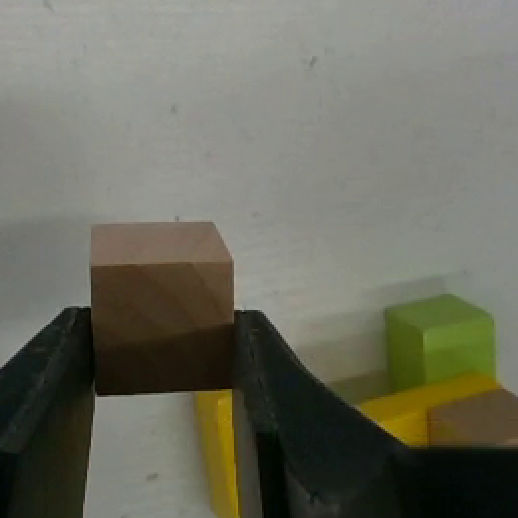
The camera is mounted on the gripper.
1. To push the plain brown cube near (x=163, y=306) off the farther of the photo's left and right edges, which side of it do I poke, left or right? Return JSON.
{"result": "left"}
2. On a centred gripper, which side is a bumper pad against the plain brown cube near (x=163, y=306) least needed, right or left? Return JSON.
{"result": "right"}
